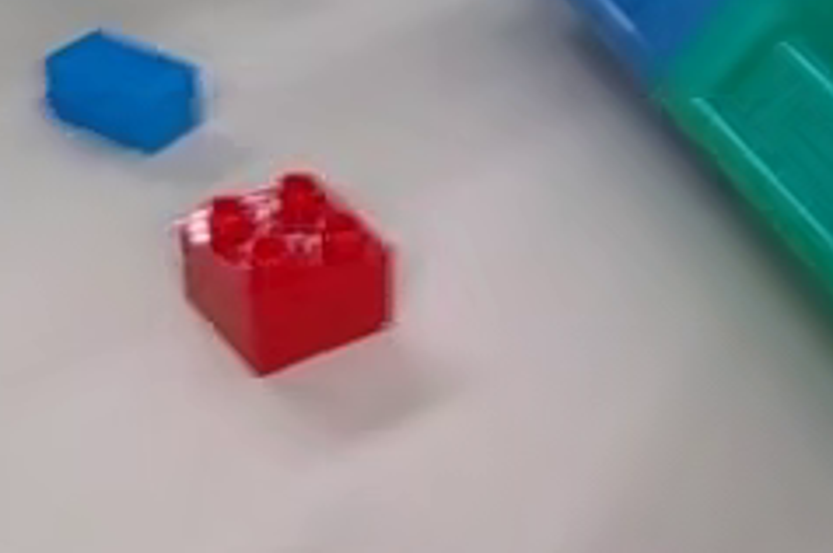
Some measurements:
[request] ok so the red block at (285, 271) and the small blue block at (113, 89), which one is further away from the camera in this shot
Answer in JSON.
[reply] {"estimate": "small blue block"}
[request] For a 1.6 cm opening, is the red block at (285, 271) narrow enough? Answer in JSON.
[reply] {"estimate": false}
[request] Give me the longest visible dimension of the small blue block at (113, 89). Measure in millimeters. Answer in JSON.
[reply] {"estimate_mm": 36}
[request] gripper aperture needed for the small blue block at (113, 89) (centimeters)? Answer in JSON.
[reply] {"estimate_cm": 2.2}
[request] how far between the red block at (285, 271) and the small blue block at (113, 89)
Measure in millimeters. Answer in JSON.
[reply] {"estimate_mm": 81}
